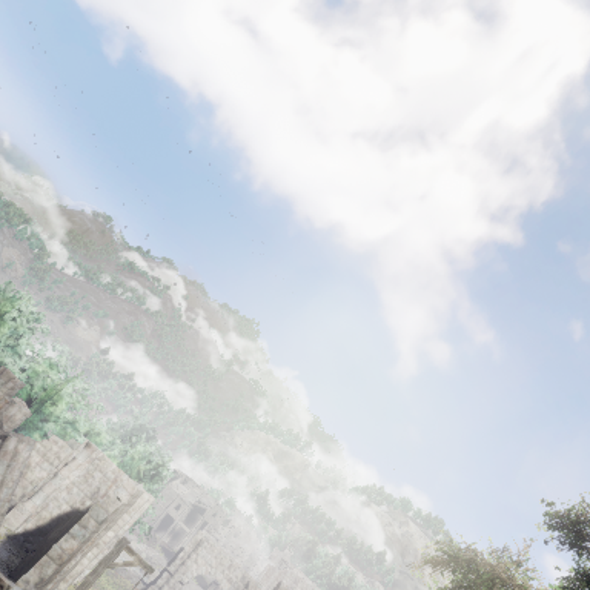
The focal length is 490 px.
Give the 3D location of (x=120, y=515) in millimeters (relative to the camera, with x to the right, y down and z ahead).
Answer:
(-8849, 11602, 27903)

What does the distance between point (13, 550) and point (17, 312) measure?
24.6 m

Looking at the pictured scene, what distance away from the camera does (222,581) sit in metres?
45.5

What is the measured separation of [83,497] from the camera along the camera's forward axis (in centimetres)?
3392

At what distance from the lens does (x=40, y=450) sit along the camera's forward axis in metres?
34.5

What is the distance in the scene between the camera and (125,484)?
25.5 meters

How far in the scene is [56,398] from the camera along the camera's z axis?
133ft

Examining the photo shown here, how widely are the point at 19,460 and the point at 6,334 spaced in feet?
67.2

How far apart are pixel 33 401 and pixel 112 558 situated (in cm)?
2659

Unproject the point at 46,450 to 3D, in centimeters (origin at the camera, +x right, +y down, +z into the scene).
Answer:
(-1553, 998, 3457)

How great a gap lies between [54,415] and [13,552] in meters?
13.0

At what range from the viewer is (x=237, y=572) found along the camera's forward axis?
46.0 meters

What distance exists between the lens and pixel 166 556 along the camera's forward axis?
7798 centimetres

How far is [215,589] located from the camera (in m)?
72.0

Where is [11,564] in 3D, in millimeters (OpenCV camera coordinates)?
(-13454, 13109, 26587)

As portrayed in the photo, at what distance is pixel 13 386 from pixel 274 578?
57.6m

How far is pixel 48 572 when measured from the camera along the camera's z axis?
21574 mm
